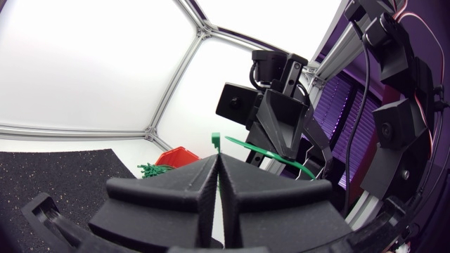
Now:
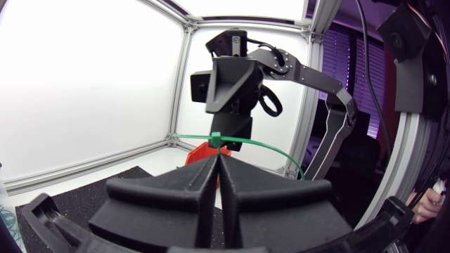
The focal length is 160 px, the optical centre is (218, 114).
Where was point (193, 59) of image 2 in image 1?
[195, 64]
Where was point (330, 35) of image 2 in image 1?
[333, 80]
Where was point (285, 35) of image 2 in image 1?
hidden
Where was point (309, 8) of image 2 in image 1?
[322, 53]
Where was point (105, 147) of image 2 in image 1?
[85, 120]
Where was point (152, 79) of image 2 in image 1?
[151, 70]
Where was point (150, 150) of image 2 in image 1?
[126, 137]
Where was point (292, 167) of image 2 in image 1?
hidden
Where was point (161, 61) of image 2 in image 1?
[164, 56]
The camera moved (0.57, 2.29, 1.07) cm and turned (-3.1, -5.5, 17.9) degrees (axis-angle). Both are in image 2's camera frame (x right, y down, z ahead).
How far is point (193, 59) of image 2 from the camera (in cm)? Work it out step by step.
In image 1: (195, 64)
Lens distortion: small
Corrected for the turn = (195, 64) rotated by (3.1, 5.5, -17.9) degrees = (194, 62)
Disparity in y = 62 - 59 = 3 px, too small to triangulate
Estimated depth ≈ 91.4 cm
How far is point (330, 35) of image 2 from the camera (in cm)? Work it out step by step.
In image 1: (333, 80)
Lens distortion: too large to triangulate
Estimated depth ≈ 196.4 cm
